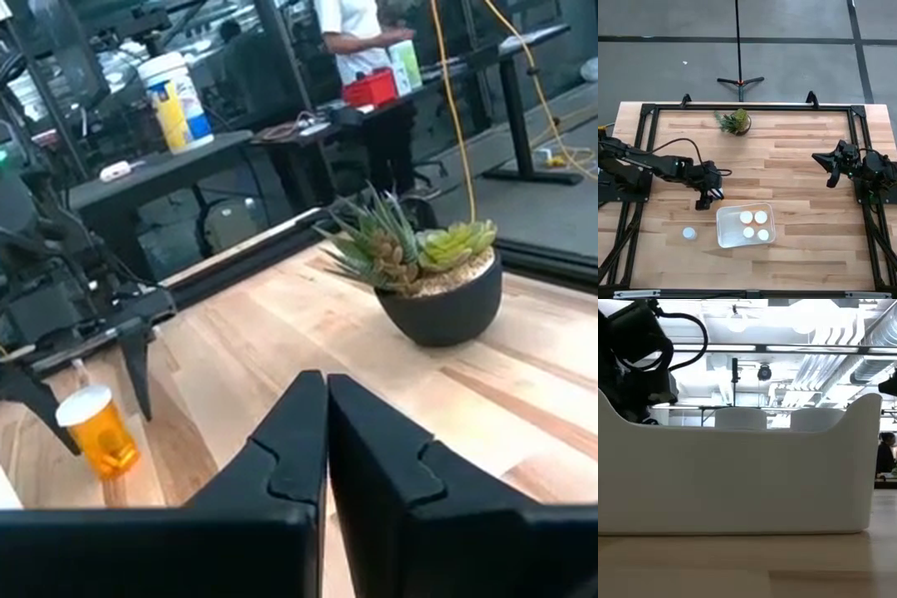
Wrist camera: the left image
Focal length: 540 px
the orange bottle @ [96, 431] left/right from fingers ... left: 15 centimeters
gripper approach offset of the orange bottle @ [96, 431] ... 26 centimeters
